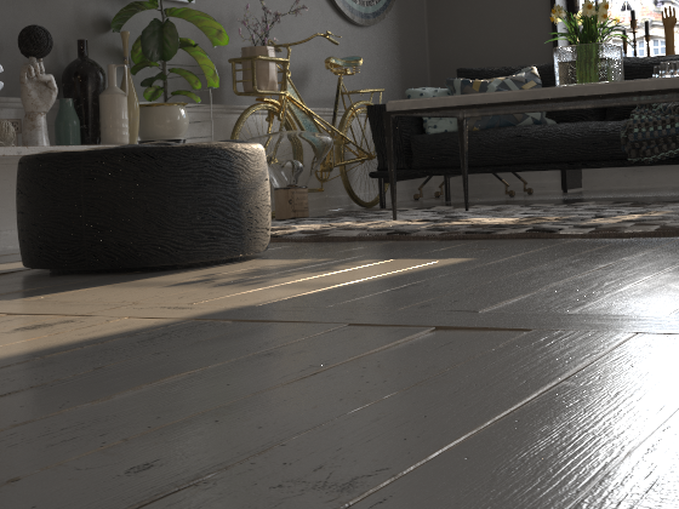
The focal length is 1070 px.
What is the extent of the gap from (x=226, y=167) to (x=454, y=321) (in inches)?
54.9

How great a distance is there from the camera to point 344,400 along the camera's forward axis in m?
1.22

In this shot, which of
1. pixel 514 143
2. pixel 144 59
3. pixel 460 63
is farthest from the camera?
pixel 460 63

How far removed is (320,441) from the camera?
1.04 metres

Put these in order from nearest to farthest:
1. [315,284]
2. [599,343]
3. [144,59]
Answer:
[599,343] → [315,284] → [144,59]

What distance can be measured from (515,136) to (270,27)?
54.8 inches

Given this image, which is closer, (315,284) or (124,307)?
(124,307)

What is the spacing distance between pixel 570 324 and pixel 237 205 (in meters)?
1.54

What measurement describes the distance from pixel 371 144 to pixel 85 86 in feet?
8.69

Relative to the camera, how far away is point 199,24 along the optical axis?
486 cm

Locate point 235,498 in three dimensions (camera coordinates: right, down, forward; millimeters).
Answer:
(-82, 192, 886)

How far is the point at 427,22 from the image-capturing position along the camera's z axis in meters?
7.39

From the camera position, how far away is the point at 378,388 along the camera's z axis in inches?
50.5

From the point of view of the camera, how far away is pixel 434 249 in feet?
10.3

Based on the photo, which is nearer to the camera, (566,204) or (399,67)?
(566,204)

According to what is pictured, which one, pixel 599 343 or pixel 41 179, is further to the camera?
pixel 41 179

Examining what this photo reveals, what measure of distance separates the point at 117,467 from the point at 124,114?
356 centimetres

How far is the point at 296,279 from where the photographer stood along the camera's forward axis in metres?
2.52

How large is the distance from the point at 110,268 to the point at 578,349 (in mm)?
1740

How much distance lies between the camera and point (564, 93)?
3.90 metres

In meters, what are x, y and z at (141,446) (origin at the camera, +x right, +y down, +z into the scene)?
(-0.19, 0.18, 1.07)

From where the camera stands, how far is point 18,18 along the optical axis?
170 inches

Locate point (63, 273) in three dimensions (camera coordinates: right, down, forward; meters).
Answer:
(-0.77, 0.05, 3.05)
